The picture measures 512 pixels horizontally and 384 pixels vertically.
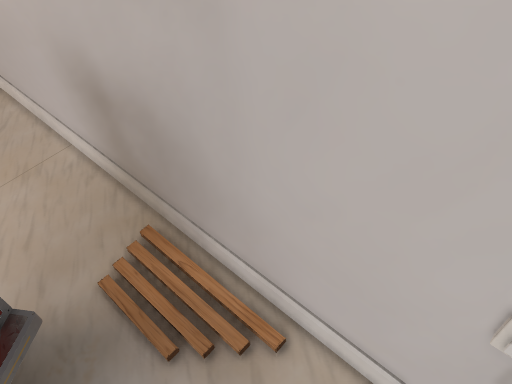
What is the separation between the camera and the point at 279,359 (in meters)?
1.131

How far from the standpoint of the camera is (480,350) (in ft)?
2.317

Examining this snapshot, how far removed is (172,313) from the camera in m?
1.209

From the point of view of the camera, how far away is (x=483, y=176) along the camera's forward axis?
1.642 feet

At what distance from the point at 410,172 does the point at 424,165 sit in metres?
0.027

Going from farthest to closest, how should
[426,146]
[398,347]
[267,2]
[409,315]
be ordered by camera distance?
[398,347]
[409,315]
[267,2]
[426,146]

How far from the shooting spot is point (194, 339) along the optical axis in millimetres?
1153

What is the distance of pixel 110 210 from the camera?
153.4 cm

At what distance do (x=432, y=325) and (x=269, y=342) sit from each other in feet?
1.645

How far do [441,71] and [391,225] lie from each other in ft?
0.939

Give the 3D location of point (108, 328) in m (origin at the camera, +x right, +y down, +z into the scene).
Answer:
(-0.439, 0.406, 1.222)

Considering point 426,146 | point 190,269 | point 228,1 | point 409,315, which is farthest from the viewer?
point 190,269

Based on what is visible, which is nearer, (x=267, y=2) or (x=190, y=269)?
(x=267, y=2)

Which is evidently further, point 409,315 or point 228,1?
point 409,315

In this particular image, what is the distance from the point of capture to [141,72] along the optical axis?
3.168 ft

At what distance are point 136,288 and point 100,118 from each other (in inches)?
22.56

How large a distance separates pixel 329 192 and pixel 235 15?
1.096 feet

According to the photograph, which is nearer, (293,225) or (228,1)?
(228,1)

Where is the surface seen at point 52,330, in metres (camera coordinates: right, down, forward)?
(-0.608, 0.414, 1.229)

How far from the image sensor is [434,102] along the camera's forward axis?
1.598ft

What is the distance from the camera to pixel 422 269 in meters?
0.685

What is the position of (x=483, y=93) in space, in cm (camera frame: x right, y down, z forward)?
(24.4, -10.6, 44.1)

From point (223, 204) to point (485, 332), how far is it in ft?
2.149
